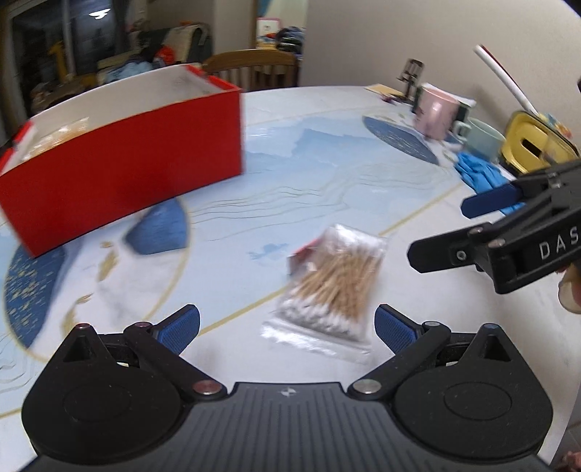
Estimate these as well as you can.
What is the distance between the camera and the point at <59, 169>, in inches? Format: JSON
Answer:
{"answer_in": 6.7}
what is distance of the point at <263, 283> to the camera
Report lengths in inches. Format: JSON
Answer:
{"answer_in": 8.4}
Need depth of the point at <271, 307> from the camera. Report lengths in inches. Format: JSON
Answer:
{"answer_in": 7.8}
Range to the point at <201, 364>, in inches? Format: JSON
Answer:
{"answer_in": 6.4}
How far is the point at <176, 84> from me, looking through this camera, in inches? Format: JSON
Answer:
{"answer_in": 13.8}
